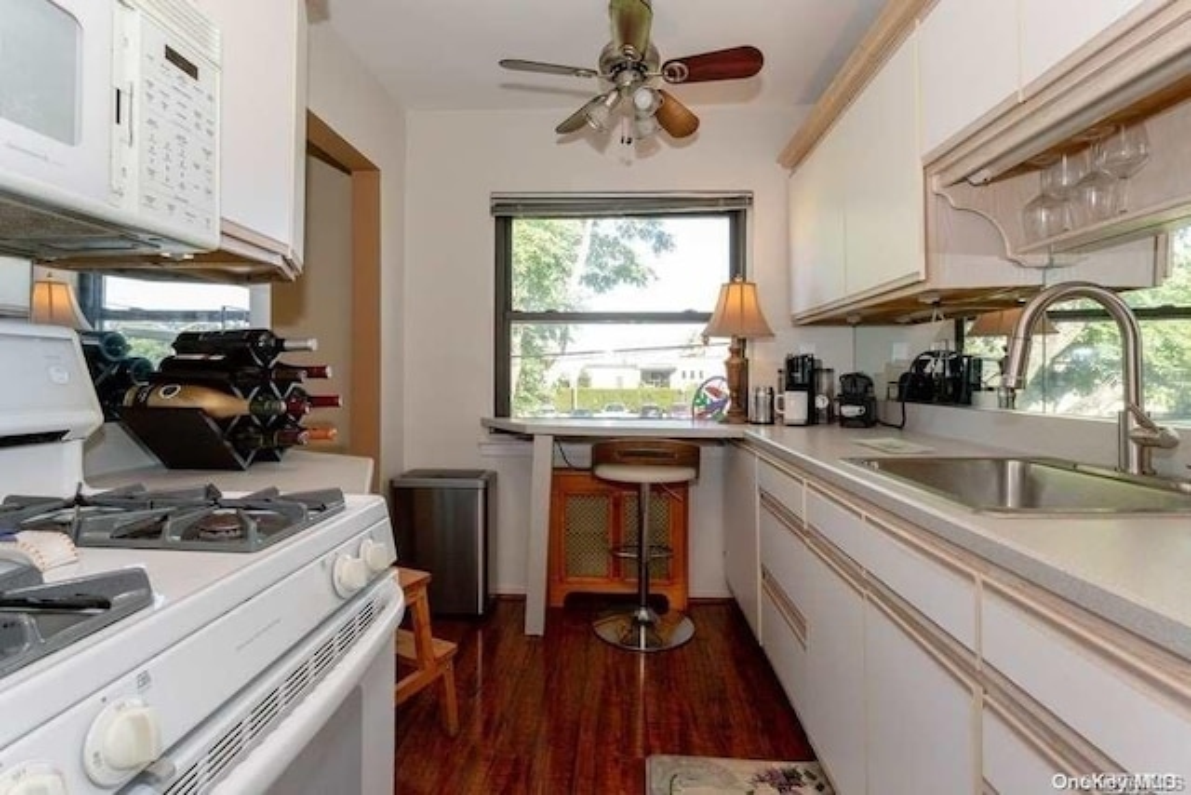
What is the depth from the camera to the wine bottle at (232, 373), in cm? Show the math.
Edge pixels: (156, 368), (329, 378)
Physical size across the line of sight ≈ 40.1 cm
Apparent size = √((329 - 156)² + (378 - 368)²) = 173 px
Focal length ≈ 640 px
Depth = focal length × physical size / apparent size = 640 × 40.1 / 173 = 148.3 cm
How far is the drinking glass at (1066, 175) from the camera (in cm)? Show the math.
Edge pixels: (1039, 175), (1084, 175)
Physical size across the line of sight ≈ 10.4 cm
Apparent size = 1084 - 1039 = 45 px
Depth = focal length × physical size / apparent size = 640 × 10.4 / 45 = 147.9 cm
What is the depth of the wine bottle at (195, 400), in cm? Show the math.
Edge pixels: (127, 391), (284, 412)
Physical size across the line of sight ≈ 34.9 cm
Apparent size = √((284 - 127)² + (412 - 391)²) = 158 px
Depth = focal length × physical size / apparent size = 640 × 34.9 / 158 = 141.4 cm
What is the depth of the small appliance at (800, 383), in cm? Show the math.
Edge pixels: (800, 353), (800, 424)
Physical size across the line of sight ≈ 32.0 cm
Apparent size = 424 - 353 = 71 px
Depth = focal length × physical size / apparent size = 640 × 32.0 / 71 = 288.5 cm
